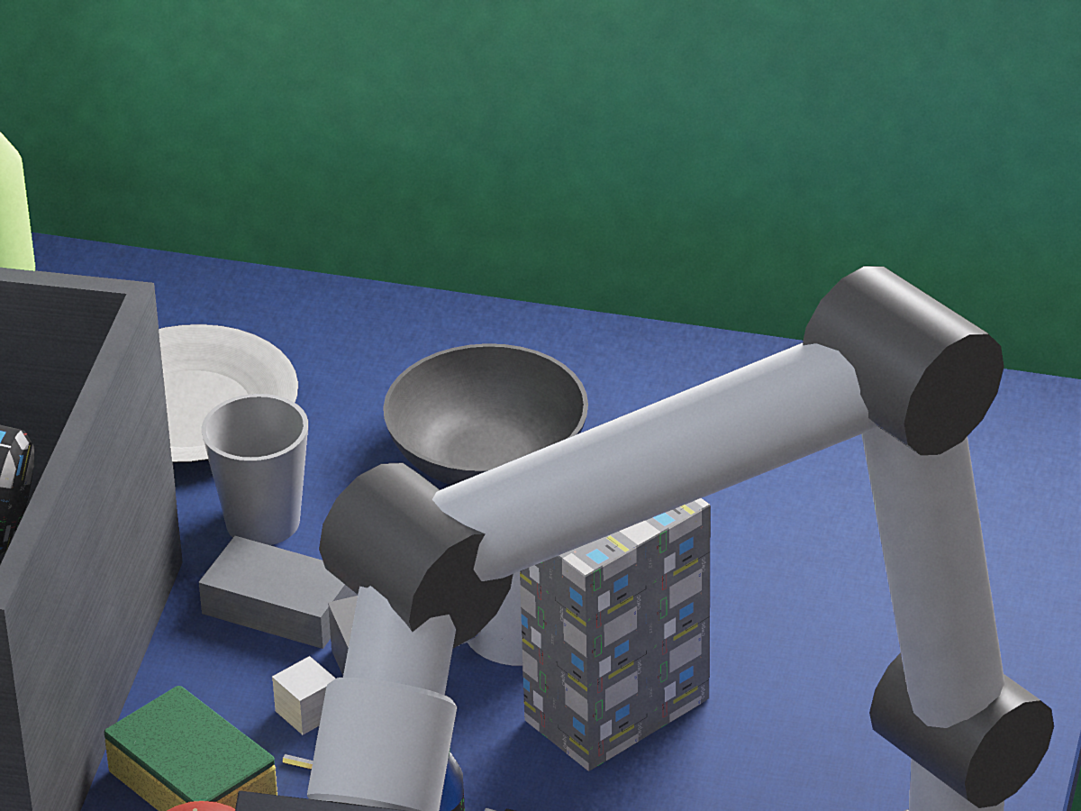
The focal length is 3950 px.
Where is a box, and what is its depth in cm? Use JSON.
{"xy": [619, 634], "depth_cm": 229.4}
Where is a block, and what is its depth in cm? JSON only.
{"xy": [301, 694], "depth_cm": 235.7}
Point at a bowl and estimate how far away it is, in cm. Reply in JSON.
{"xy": [482, 408], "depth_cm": 260.2}
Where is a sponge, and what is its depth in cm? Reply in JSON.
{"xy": [186, 754], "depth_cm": 231.0}
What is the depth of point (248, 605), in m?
2.436
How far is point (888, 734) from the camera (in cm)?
217.2
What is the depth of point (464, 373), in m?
2.603
